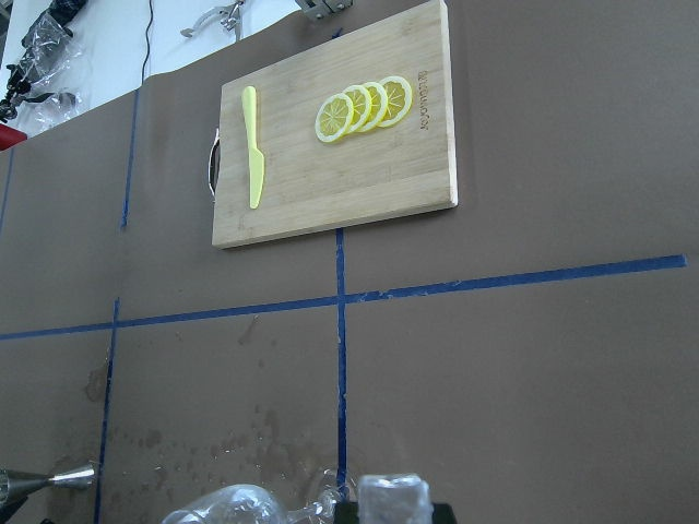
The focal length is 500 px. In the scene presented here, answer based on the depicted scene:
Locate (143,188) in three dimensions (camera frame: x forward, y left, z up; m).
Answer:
(0.792, 0.325, 0.113)

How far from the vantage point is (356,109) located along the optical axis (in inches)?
22.40

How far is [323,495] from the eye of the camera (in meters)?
0.52

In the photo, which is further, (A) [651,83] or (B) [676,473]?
(A) [651,83]

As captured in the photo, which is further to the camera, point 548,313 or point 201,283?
point 201,283

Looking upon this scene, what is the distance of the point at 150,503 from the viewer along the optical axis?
0.65 meters

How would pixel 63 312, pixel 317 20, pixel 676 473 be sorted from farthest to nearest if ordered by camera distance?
pixel 63 312 > pixel 317 20 > pixel 676 473

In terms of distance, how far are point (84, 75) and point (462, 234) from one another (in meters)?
1.06

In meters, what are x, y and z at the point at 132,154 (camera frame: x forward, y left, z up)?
(0.824, 0.356, 0.173)

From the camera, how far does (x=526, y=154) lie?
48.7 centimetres

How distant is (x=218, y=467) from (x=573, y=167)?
1.675 feet

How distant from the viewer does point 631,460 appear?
0.40m

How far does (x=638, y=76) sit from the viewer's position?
1.474 ft

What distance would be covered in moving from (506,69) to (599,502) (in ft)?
1.34

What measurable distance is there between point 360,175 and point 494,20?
0.704ft

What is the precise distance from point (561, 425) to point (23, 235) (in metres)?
0.98

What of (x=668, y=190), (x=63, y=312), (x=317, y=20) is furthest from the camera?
(x=63, y=312)

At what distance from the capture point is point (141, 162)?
0.81m

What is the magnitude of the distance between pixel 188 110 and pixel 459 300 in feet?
1.72

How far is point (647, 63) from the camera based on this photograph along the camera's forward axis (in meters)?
0.45

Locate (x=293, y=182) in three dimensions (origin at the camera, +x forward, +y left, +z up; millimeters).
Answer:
(611, 70, 94)

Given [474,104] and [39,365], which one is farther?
[39,365]

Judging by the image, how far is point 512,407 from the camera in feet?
1.47
